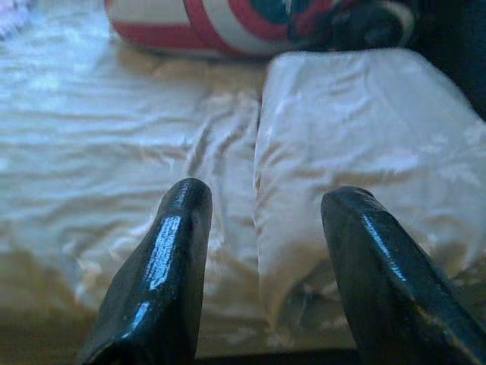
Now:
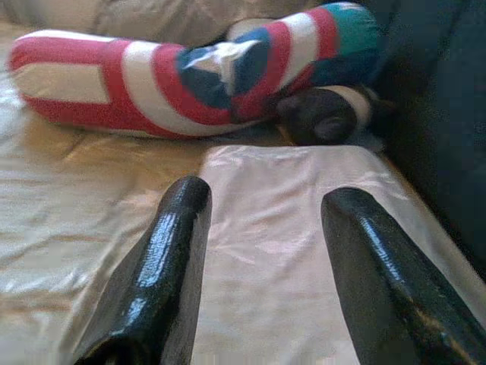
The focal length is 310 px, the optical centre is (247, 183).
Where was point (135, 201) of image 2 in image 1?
[215, 101]
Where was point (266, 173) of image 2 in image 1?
[326, 68]
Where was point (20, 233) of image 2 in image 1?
[137, 117]
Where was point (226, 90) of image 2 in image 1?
[286, 7]
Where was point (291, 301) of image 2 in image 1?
[356, 132]
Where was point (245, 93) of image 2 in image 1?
[302, 10]
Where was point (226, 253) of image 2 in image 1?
[302, 110]
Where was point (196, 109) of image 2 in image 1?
[261, 25]
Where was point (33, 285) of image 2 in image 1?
[156, 144]
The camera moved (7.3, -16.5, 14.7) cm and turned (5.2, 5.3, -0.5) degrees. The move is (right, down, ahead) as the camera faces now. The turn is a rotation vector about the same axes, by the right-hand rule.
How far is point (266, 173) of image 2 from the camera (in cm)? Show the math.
In image 1: (326, 68)
Lens distortion: small
Corrected for the turn = (326, 68) rotated by (-5.2, -5.3, 0.5) degrees = (295, 101)
Shift in y = 101 - 173 = -72 px
Pixels from centre = 101 - 183 = -82 px
Depth = (focal length * move down - pixels from centre * move ahead) / shift = (310 * (-16.5) - (-82) * 14.7) / (-72) = (-5115 - (-1205.4)) / (-72) = -3909.6 / (-72) = 54.3 cm
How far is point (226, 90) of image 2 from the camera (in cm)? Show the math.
In image 1: (286, 7)
Lens distortion: small
Corrected for the turn = (286, 7) rotated by (-5.2, -5.3, 0.5) degrees = (257, 44)
Shift in y = 44 - 90 = -46 px
Pixels from centre = 44 - 183 = -139 px
Depth = (focal length * move down - pixels from centre * move ahead) / shift = (310 * (-16.5) - (-139) * 14.7) / (-46) = (-5115 - (-2043.3)) / (-46) = -3071.7 / (-46) = 66.8 cm
